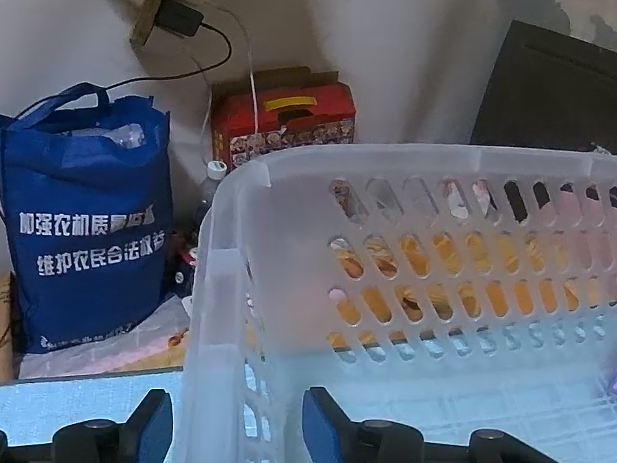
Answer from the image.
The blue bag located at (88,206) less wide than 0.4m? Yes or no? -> yes
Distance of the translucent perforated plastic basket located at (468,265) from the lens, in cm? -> About 21.3cm.
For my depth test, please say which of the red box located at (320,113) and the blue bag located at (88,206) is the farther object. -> Looks like the red box.
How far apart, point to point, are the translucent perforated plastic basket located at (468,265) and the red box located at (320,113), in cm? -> approx 69.0cm
